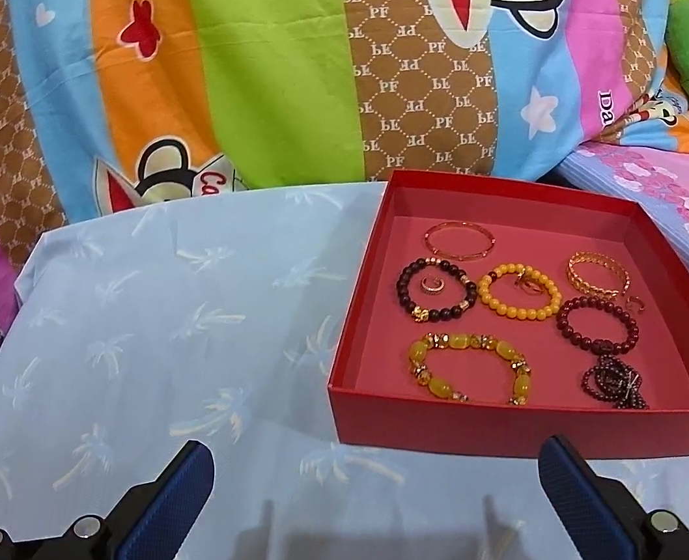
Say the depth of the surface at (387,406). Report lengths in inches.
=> Around 6.5 in
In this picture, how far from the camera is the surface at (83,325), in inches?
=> Around 11.3 in
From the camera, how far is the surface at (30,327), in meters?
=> Around 0.290 m
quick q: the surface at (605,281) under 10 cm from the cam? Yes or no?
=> No
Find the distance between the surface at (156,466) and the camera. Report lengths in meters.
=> Around 0.190 m
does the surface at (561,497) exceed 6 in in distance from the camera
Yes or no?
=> No
